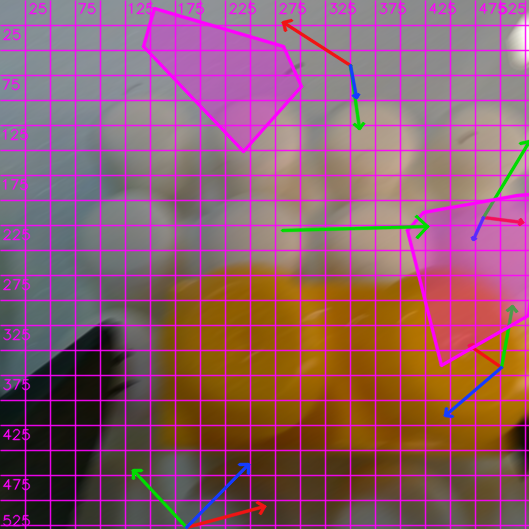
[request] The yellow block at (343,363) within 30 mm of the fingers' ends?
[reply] yes
